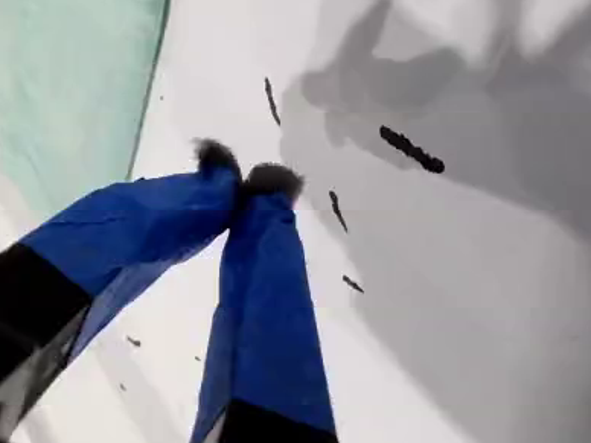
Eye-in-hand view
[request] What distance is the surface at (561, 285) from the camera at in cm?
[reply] 15.2 centimetres
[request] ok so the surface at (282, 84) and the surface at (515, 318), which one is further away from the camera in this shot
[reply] The surface at (282, 84)
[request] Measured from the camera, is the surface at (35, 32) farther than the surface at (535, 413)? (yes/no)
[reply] Yes
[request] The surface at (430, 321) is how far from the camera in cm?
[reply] 18.2 centimetres
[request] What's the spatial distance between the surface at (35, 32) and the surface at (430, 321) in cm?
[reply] 22.0 centimetres
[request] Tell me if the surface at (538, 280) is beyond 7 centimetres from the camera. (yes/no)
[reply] Yes
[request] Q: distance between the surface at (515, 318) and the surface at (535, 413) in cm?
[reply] 2.2 centimetres
